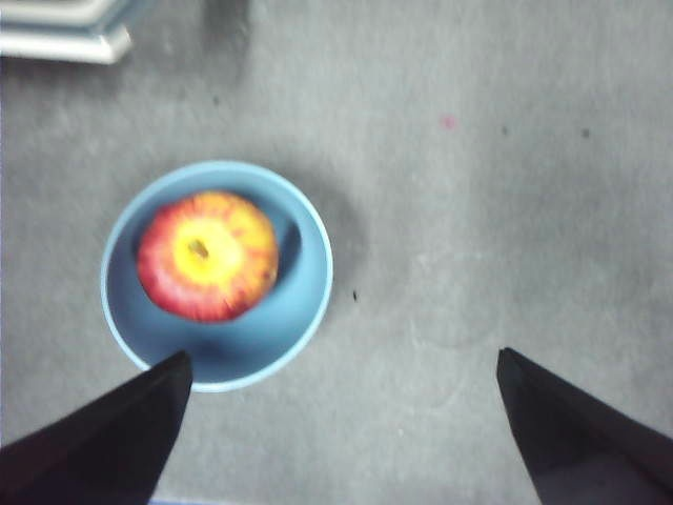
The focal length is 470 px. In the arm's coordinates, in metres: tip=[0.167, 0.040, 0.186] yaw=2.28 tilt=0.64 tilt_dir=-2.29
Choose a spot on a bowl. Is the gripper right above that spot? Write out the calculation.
Bowl: at (294, 316)
Where the gripper would land: (371, 371)
Error right in the image: about -0.041 m
Error up in the image: about 0.029 m
Image right, in the arm's axes = (cos(yaw), sin(yaw)) = (cos(2.28), sin(2.28)) = (-0.651, 0.759)
Image up, in the arm's axes = (-sin(yaw), cos(yaw)) = (-0.759, -0.651)
Move = error right * image right + error up * image up = -0.041 * (-0.651, 0.759) + 0.029 * (-0.759, -0.651) = (0.005, -0.050) m
Target = tip + move = (0.167, 0.040) + (0.005, -0.050) = (0.172, -0.010) m
Distance to move = sqrt(0.005^2 + (-0.050)^2) = 0.050 m
Lined up (within 0.02 m)? 0.050 >= 0.02, so no
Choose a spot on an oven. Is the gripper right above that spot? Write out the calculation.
Oven: at (63, 37)
Where the gripper would land: (371, 371)
Error right in the image: about -0.144 m
Error up in the image: about 0.152 m
Image right, in the arm's axes = (cos(yaw), sin(yaw)) = (cos(2.28), sin(2.28)) = (-0.651, 0.759)
Image up, in the arm's axes = (-sin(yaw), cos(yaw)) = (-0.759, -0.651)
Move = error right * image right + error up * image up = -0.144 * (-0.651, 0.759) + 0.152 * (-0.759, -0.651) = (-0.022, -0.208) m
Target = tip + move = (0.167, 0.040) + (-0.022, -0.208) = (0.145, -0.168) m
Distance to move = sqrt((-0.022)^2 + (-0.208)^2) = 0.209 m
Lined up (within 0.02 m)? 0.209 >= 0.02, so no
